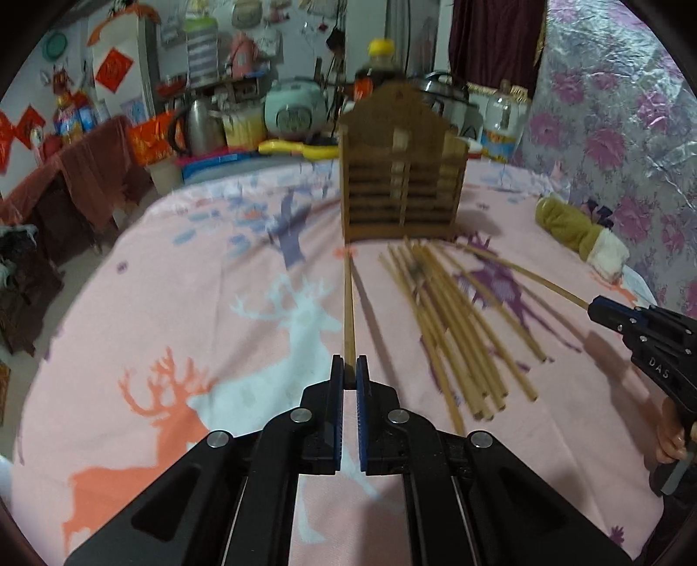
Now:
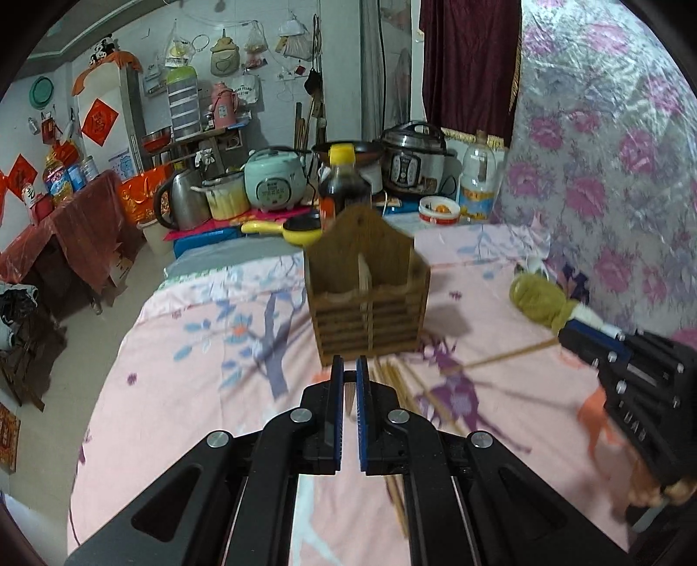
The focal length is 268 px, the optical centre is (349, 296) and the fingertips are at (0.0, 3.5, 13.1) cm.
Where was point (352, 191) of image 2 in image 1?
[391, 74]
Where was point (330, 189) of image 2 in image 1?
[367, 72]
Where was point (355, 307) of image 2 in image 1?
[391, 167]
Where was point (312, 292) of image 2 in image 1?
[348, 144]
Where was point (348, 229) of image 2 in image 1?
[386, 101]
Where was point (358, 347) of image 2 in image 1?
[388, 220]
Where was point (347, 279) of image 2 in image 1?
[384, 140]
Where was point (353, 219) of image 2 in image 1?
[392, 93]
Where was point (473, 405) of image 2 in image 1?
[516, 293]
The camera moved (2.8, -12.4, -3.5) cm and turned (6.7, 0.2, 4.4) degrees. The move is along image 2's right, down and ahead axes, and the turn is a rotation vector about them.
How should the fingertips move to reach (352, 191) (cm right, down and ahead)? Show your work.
In image 1: (391, 74)
Lens distortion: too large to triangulate
Depth ≈ 32.9 cm
Right of the camera ≈ 0.4 cm
Down from the camera ≈ -13.5 cm
Offset = (right, down, depth) − fingertips = (0.4, -13.5, 32.9) − (0.0, 3.5, 13.1) = (0.4, -17.0, 19.8) cm
Between the fingers? no
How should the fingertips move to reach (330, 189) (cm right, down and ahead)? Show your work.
In image 1: (367, 72)
Lens distortion: too large to triangulate
Depth ≈ 33.0 cm
Right of the camera ≈ -2.5 cm
Down from the camera ≈ -13.9 cm
Offset = (right, down, depth) − fingertips = (-2.5, -13.9, 33.0) − (0.0, 3.5, 13.1) = (-2.5, -17.4, 19.9) cm
Between the fingers? no
